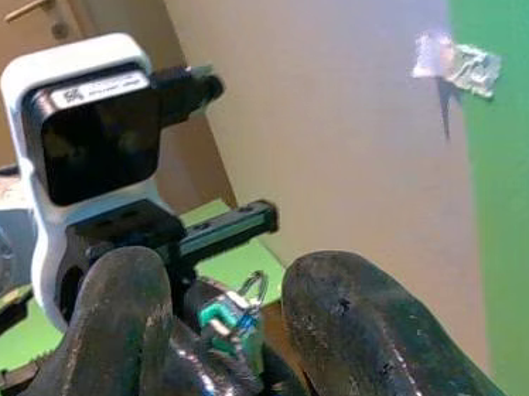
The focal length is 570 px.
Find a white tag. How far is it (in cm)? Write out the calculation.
Pixel: (103, 88)
Opposite edges: (53, 101), (146, 78)
Span in pixels = √((146 - 53)² + (101 - 78)²) = 96 px
Real span ≈ 3.0 cm
Depth = focal length · real span / span in pixels = 570 · 3.0 / 96 = 17.8 cm
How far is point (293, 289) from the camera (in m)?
0.10
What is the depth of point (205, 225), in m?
0.21
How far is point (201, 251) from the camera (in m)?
0.21
